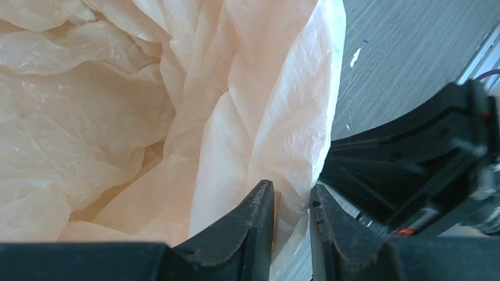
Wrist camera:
Is the trash bag at (153, 62) inside 20in of the manipulator's finger tips? True or false?
True
